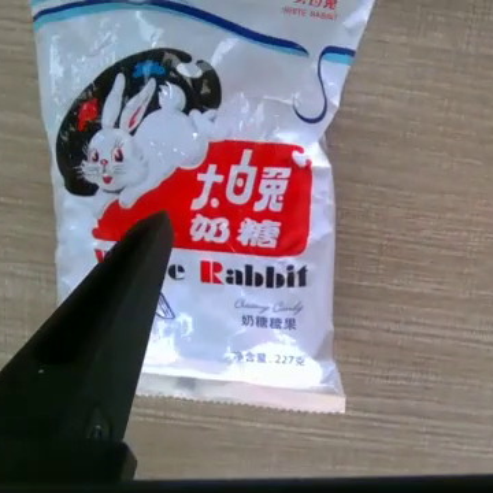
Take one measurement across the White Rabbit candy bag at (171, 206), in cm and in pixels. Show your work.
True size ≈ 11.2 cm
Opposite edges: (55, 206), (333, 206)
Size in the image = 333 − 55 = 278 px
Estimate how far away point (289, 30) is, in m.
0.16
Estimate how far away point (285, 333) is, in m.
0.18
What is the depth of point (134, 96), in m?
0.16
